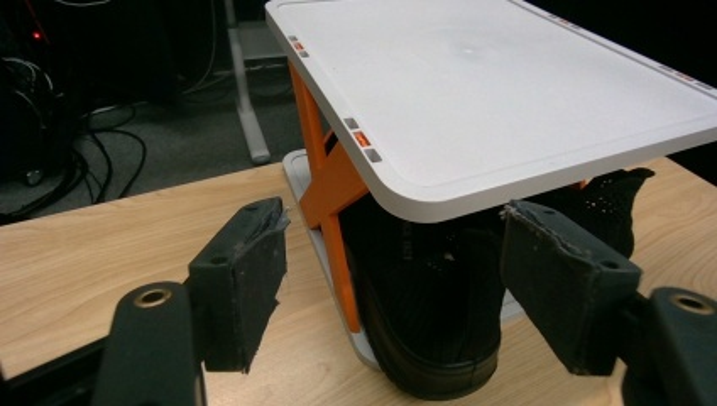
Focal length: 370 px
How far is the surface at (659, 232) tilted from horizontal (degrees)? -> 0 degrees
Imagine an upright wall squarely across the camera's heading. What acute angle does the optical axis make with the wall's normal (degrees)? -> 45 degrees
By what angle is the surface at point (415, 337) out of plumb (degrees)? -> 42 degrees
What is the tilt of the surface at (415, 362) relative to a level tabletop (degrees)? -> 66 degrees
